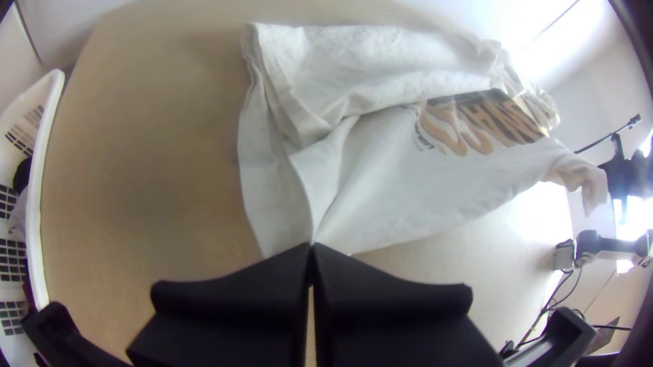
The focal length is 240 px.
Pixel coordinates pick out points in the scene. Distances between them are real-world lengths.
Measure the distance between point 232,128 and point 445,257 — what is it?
0.880ft

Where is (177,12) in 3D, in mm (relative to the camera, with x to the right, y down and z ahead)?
(-199, -265, 236)

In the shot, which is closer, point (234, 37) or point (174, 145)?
point (174, 145)

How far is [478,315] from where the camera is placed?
223 millimetres

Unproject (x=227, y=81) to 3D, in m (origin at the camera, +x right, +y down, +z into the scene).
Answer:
(-0.088, -0.115, 0.222)

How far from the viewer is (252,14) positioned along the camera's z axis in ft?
0.857

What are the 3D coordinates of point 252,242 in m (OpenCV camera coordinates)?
(-0.048, 0.046, 0.187)

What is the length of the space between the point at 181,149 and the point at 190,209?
58mm

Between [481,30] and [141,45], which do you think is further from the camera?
[481,30]

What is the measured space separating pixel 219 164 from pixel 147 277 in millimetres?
123

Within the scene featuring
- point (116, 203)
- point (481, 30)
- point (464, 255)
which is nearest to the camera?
point (116, 203)

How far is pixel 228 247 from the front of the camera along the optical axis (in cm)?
18.2

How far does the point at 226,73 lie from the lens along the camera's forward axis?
0.225 meters

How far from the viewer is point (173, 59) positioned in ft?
0.704

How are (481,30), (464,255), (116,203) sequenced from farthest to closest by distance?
(481,30), (464,255), (116,203)

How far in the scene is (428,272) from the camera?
22.0cm

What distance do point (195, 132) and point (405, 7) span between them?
20.33 inches

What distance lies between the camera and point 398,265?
21.3 centimetres

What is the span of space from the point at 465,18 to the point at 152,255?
99.3cm

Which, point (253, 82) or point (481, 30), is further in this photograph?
point (481, 30)

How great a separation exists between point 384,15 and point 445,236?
395 mm

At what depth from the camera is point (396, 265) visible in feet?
0.698

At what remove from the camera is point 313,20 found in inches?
11.15
